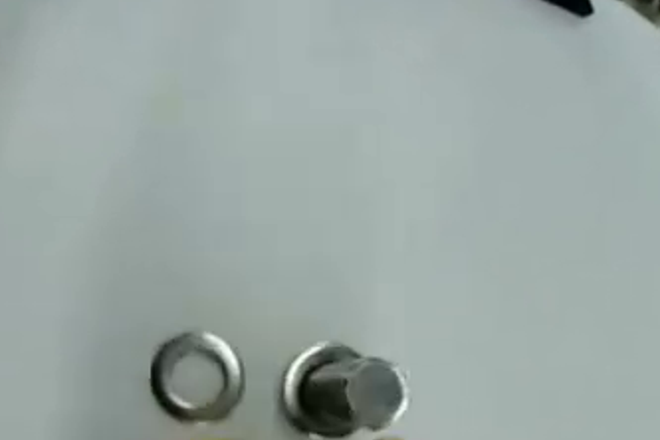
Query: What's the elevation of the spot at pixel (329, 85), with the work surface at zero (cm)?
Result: 0.0
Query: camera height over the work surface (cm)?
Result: 16.6
